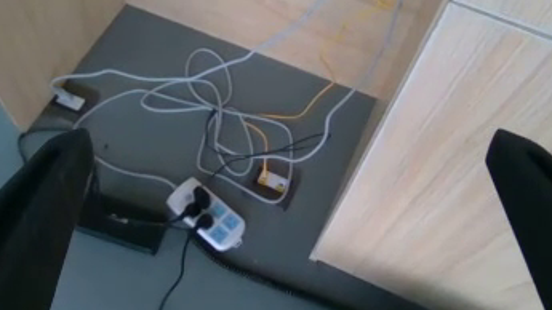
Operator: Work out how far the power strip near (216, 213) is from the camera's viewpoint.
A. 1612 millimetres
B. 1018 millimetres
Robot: B
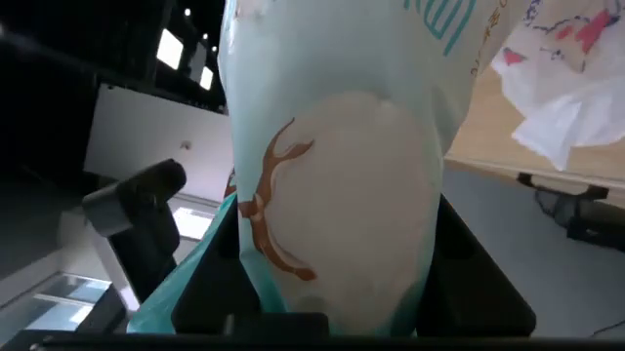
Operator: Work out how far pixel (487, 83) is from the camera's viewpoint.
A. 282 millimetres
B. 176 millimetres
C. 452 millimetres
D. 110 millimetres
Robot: C
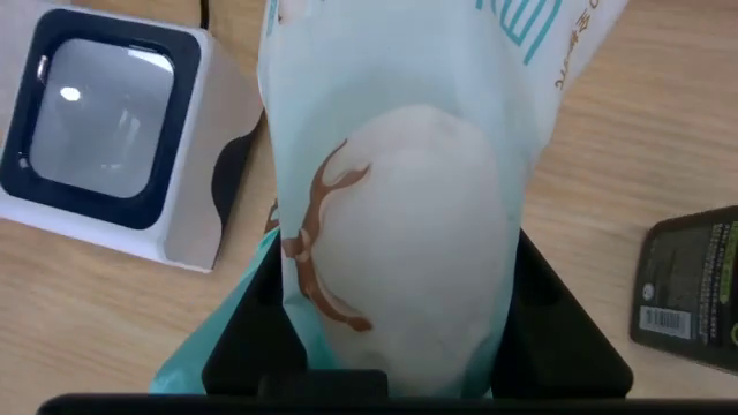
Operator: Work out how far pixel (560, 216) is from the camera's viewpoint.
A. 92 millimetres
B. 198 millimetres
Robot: B
